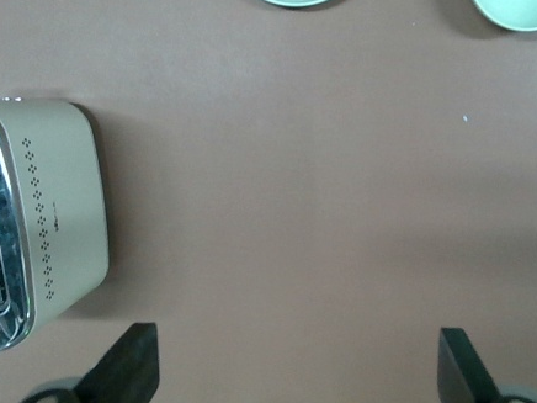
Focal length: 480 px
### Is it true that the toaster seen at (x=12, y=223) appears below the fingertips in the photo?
no

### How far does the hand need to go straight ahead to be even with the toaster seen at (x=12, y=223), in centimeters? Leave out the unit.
28.8

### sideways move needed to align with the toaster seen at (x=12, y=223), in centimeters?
left: 29.3

